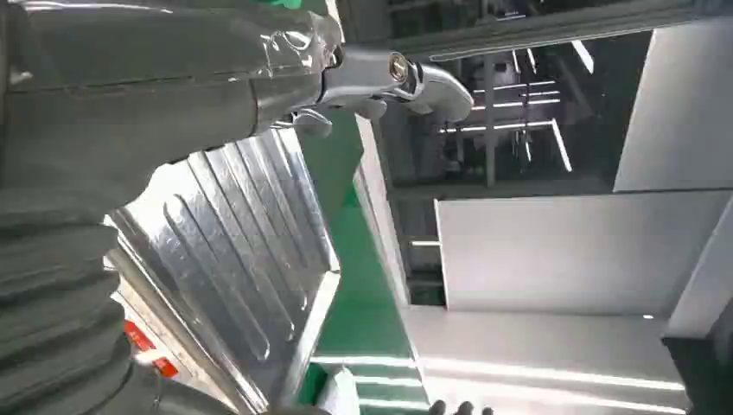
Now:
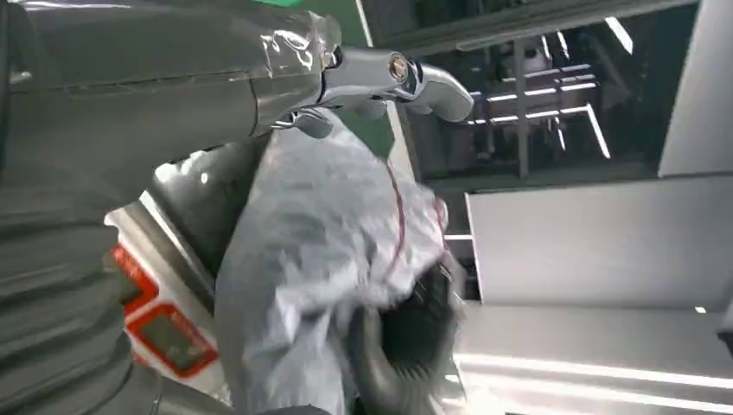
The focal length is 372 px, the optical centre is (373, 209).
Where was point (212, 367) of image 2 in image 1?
hidden
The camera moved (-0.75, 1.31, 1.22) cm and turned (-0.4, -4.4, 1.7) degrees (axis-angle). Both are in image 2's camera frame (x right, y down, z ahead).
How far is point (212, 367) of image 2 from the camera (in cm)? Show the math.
Match in image 1: hidden, so can't triangulate
Depth by eye: about 25.5 cm
